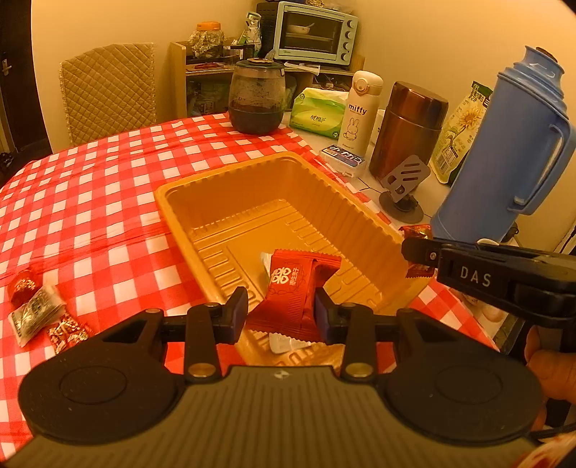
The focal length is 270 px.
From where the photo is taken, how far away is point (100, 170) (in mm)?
416

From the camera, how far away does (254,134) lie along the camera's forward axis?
22.35 inches

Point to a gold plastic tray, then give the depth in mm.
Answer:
[346,202], 327 mm

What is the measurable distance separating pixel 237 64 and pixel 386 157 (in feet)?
1.17

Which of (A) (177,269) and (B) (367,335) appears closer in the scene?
(B) (367,335)

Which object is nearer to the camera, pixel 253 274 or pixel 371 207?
pixel 253 274

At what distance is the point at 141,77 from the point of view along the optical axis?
0.89m

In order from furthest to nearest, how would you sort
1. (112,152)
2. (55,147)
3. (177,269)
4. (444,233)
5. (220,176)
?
1. (55,147)
2. (112,152)
3. (444,233)
4. (220,176)
5. (177,269)

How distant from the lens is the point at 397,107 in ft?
1.33

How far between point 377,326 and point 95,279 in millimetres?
313

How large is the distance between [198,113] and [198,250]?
1118 mm

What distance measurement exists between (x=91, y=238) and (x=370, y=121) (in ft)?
1.75

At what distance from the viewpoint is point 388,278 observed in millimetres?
295

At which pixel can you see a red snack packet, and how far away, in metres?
(292, 292), 0.142 metres

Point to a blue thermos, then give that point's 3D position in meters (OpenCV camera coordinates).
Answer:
[504, 151], at (0.293, -0.099, 0.249)

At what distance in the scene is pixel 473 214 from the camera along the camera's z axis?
0.32 m

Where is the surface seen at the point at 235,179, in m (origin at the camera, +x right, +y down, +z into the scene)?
(-0.060, -0.064, 0.350)

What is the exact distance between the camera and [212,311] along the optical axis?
3.98 inches

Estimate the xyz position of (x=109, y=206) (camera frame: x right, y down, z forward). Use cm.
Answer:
(-26.8, -3.3, 35.8)

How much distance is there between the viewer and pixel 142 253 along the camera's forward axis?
11.95 inches
